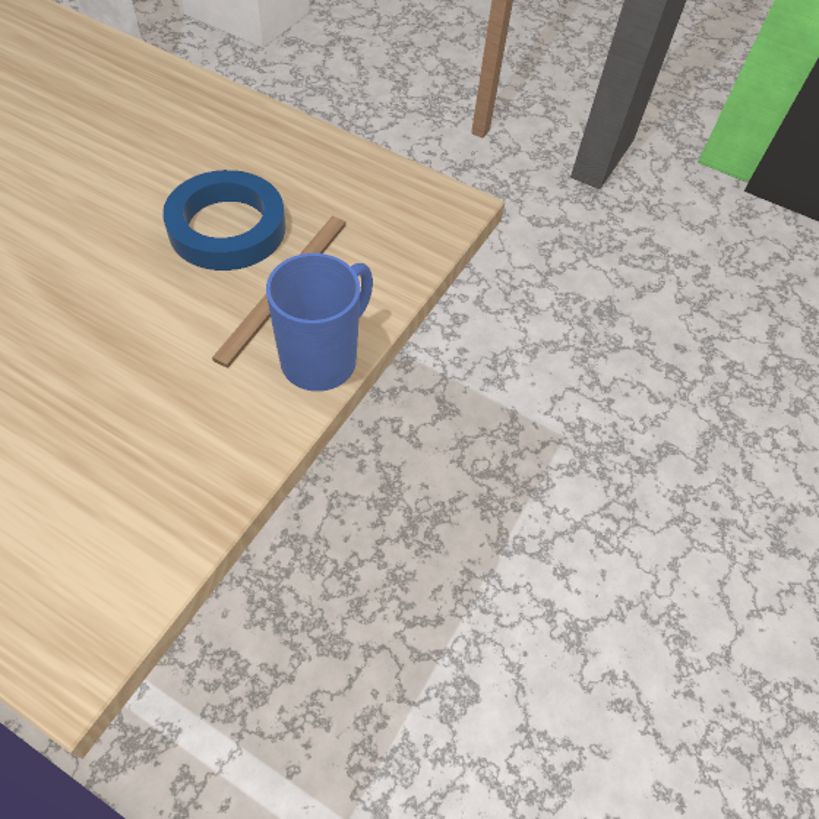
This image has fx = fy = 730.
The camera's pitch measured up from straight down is 33 deg.
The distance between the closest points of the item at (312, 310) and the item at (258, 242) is 9.5 cm.
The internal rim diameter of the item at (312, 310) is 6.6 cm.
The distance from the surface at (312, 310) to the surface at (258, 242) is 10.3 cm.
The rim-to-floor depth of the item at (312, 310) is 8.9 cm.
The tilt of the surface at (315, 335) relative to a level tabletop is 89 deg.
